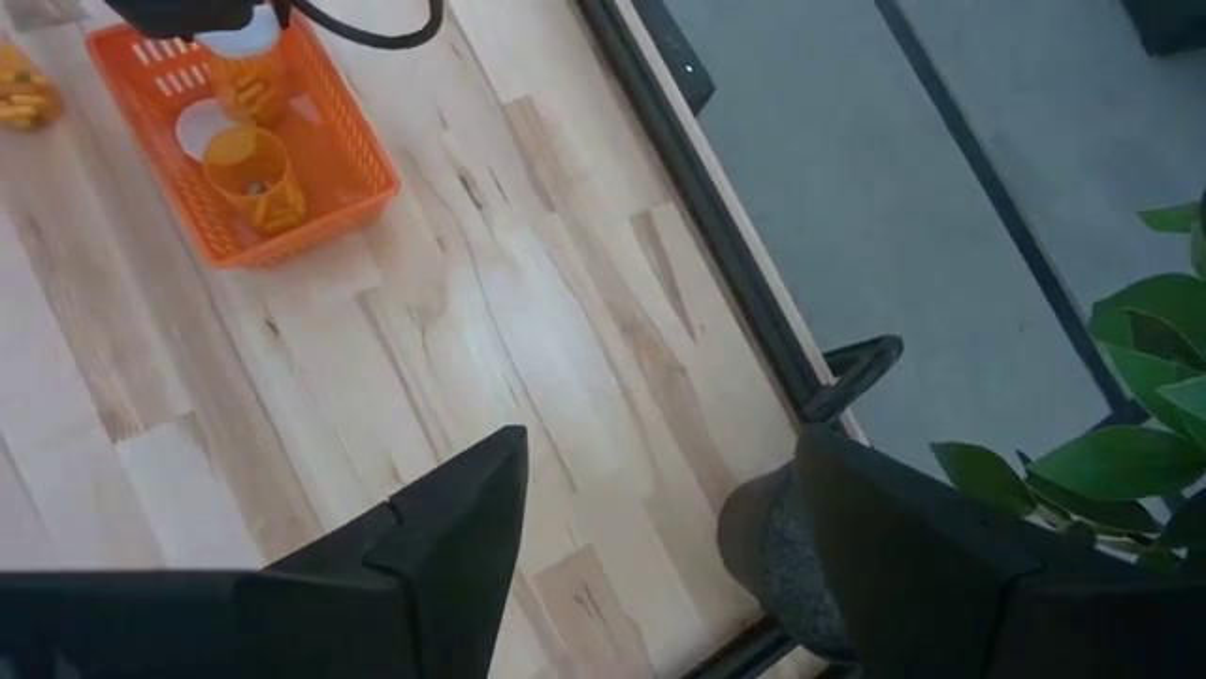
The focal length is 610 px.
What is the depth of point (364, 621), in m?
0.051
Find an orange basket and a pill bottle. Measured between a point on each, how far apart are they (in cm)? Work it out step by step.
Orange basket: at (153, 68), depth ≈ 36.1 cm
Pill bottle: at (236, 76), depth ≈ 37.2 cm
Offset in the image plane ≈ 4.3 cm
Depth offset = 37.2 − 36.1 = 1.1 cm
Distance = √(offset in the image plane² + depth offset²) = √(4.3² + 1.1²) = 4.4 cm
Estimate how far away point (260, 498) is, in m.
0.358
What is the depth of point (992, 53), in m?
1.817
